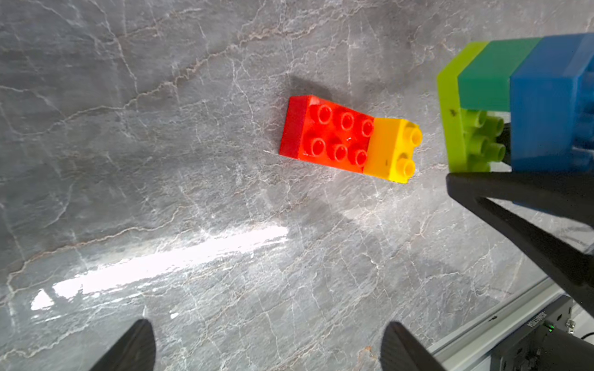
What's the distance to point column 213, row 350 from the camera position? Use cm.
17.1 cm.
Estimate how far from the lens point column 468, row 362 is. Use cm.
34.1 cm.
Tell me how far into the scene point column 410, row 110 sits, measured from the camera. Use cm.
23.1 cm.
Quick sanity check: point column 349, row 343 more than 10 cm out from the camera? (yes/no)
Yes.
